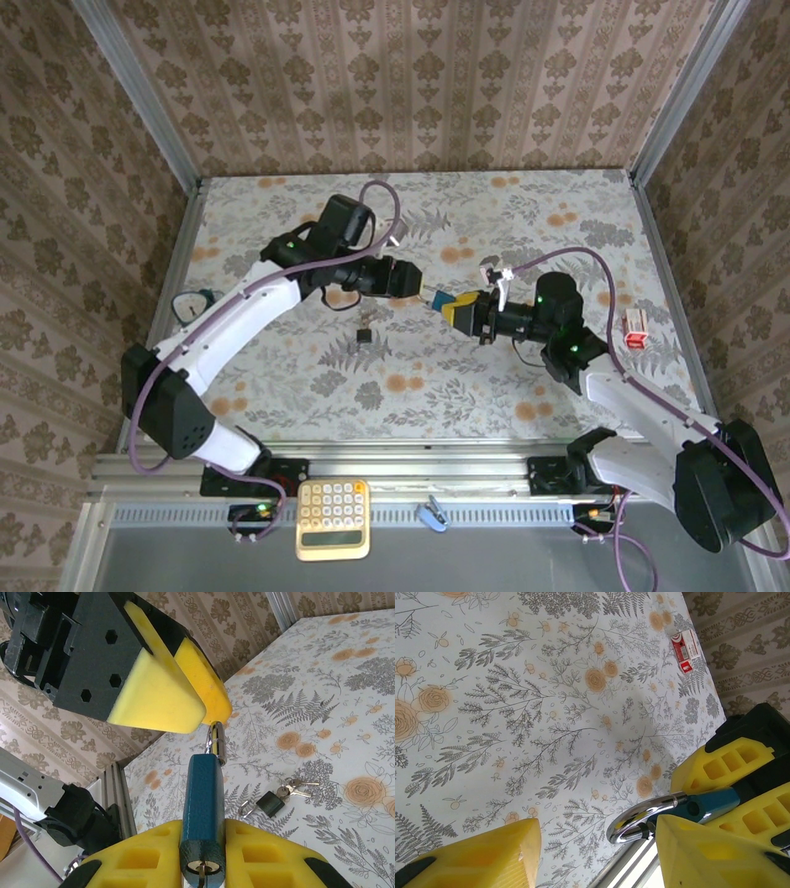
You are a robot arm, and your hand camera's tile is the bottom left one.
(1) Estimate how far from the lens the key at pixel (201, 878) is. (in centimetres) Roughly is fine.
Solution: ~7 centimetres.
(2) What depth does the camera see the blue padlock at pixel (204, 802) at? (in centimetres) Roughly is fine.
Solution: ~8 centimetres.
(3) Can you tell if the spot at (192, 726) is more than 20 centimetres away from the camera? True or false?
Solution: False.
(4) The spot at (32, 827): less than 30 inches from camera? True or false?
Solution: True.
